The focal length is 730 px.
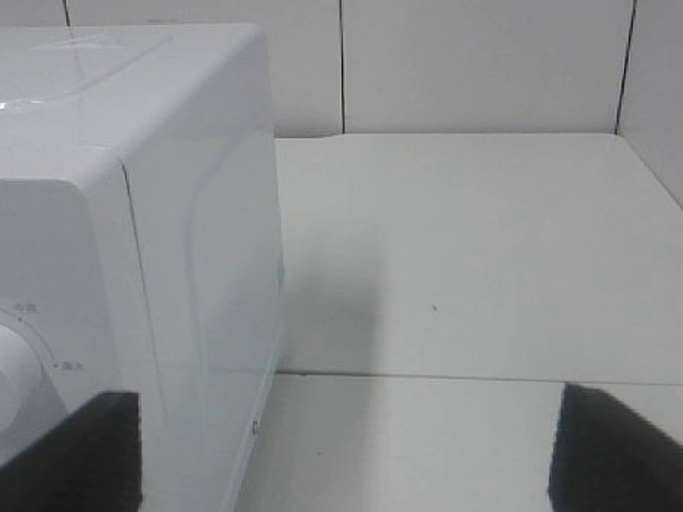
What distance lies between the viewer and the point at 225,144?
39.2cm

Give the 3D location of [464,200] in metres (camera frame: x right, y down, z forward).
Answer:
(0.144, -0.065, 0.860)

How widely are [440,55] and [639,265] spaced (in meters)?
0.442

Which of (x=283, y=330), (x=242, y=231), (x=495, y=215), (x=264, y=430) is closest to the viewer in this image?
(x=242, y=231)

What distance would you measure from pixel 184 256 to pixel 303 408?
233mm

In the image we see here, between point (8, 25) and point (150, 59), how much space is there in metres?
0.738

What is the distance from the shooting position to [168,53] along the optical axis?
0.405m

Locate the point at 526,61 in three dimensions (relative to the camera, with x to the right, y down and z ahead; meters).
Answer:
(0.252, -0.266, 1.003)

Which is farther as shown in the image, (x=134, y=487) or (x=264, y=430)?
(x=264, y=430)

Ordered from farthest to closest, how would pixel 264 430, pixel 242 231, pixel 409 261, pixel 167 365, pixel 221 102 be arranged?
pixel 409 261, pixel 264 430, pixel 242 231, pixel 221 102, pixel 167 365

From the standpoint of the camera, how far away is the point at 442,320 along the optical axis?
62.3 centimetres

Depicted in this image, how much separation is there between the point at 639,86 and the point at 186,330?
31.33 inches

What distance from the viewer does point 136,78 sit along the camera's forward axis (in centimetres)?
34.9

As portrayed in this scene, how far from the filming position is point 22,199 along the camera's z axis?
9.10 inches

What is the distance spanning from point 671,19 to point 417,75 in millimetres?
327

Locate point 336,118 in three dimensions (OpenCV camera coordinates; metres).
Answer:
(-0.007, -0.197, 1.051)

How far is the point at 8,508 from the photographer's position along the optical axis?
0.081 m

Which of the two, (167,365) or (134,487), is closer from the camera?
(134,487)

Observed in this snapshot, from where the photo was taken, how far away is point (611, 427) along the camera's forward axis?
101 millimetres

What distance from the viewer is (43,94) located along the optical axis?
0.322 m

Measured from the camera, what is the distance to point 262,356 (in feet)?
1.634

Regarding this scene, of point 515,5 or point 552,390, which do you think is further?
point 515,5

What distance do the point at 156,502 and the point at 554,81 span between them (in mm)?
875
